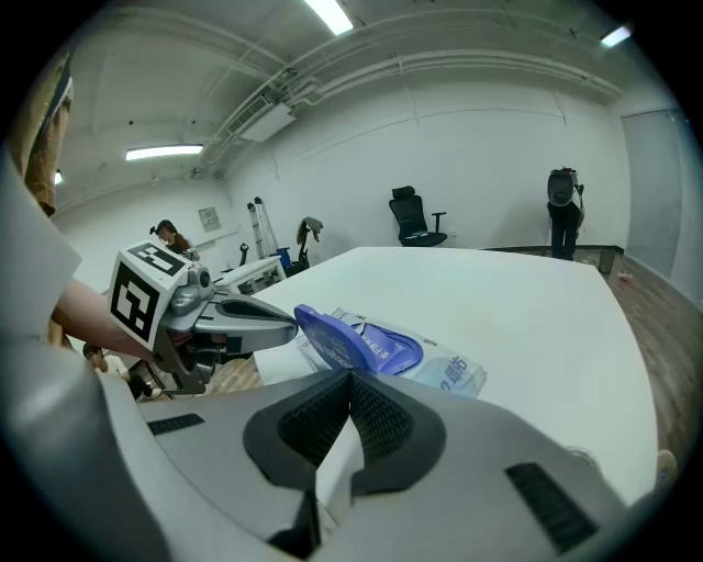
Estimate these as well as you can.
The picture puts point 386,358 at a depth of 0.16 metres.
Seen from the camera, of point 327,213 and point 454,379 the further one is point 327,213.
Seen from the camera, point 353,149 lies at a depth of 1.99 metres.
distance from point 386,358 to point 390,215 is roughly 2.45 metres
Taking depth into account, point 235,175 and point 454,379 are 4.51 metres apart.
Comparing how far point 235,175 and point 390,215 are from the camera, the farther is point 235,175.
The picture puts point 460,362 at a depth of 0.14 metres.
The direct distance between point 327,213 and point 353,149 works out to 1.05 metres.
